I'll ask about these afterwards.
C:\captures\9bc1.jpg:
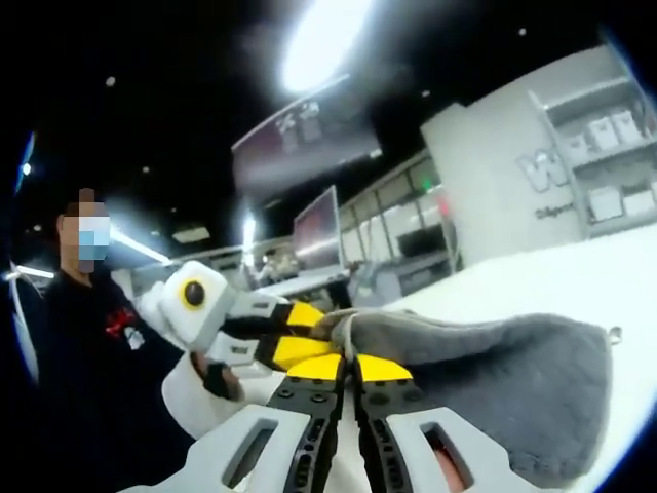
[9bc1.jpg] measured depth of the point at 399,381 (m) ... 0.08
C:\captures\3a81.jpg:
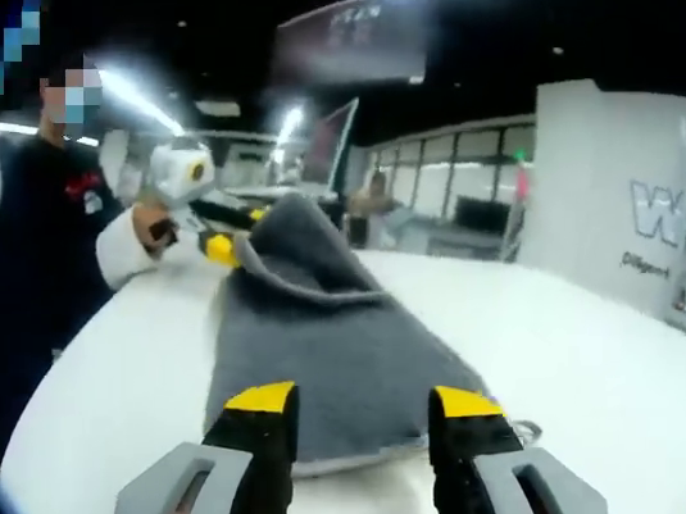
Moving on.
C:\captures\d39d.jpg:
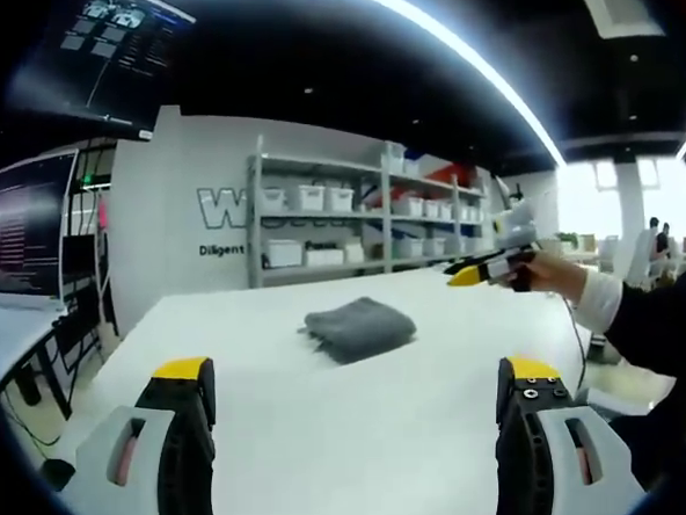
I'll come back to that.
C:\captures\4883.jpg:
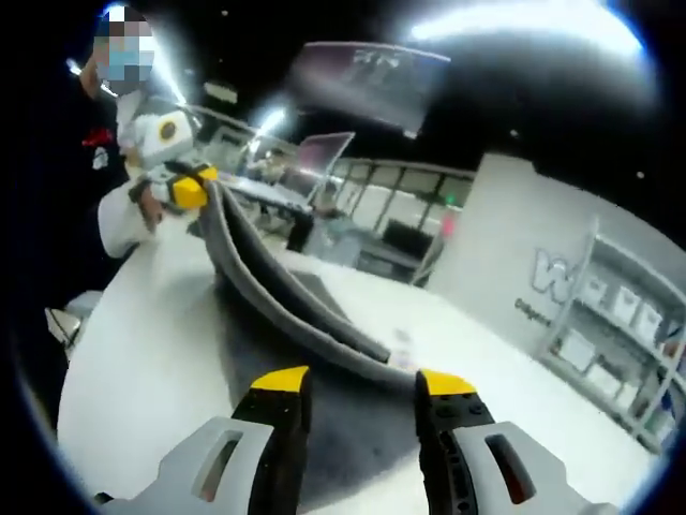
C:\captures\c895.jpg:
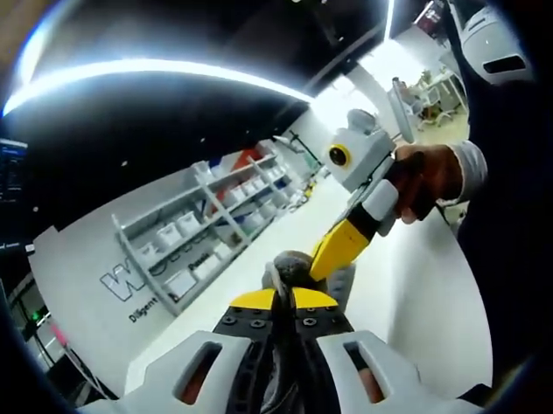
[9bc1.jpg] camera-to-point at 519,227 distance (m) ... 1.94
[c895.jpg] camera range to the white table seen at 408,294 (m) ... 0.14
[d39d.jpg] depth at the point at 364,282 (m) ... 1.24
